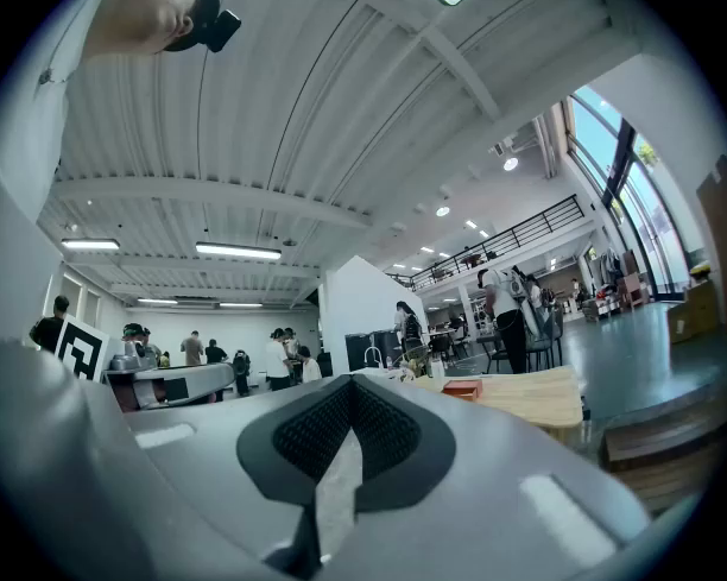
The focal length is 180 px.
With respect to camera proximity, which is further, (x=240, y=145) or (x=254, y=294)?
(x=254, y=294)

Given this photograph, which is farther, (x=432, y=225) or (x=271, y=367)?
(x=432, y=225)

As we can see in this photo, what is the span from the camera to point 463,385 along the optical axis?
104.8 cm

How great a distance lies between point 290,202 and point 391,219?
1.233 meters

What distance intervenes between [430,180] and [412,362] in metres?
2.061

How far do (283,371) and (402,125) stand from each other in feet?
12.702

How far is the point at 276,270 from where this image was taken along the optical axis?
11.060ft

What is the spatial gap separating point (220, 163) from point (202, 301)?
457.0 cm

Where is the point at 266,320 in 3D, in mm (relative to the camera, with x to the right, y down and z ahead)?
(-2906, 903, 5000)

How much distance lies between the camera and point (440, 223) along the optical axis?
281.85 inches

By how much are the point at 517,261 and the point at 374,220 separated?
548.7 centimetres

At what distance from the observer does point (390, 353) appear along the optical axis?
3.848 metres

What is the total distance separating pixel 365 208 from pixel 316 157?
97.9cm

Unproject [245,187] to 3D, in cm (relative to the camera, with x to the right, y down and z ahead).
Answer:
(-121.6, -107.1, 150.6)

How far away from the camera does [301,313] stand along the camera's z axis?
5.653m

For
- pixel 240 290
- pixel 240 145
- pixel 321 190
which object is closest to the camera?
pixel 240 145

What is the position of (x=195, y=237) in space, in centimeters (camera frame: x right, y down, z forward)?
(-242.3, -77.0, 196.6)

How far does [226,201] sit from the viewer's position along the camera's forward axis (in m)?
1.475

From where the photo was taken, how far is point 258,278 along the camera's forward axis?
382.6 cm

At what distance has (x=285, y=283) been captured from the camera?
14.431 ft

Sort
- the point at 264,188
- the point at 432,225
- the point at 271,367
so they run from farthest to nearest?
the point at 432,225 > the point at 271,367 > the point at 264,188

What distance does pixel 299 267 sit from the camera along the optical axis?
364.5cm
